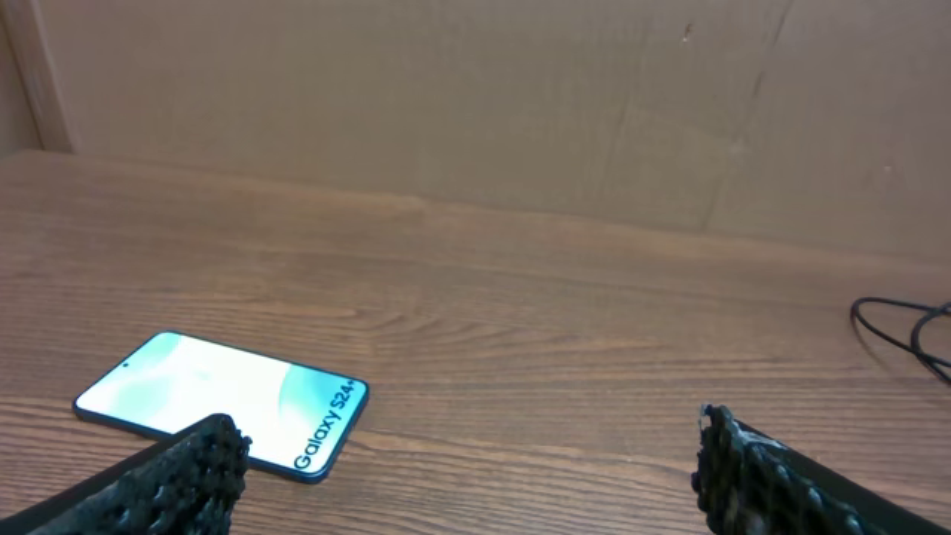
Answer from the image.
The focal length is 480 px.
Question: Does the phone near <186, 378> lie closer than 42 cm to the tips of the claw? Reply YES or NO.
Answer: YES.

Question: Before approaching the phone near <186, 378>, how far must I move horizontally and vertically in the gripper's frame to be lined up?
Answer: 18.3 cm left, 12.3 cm down.

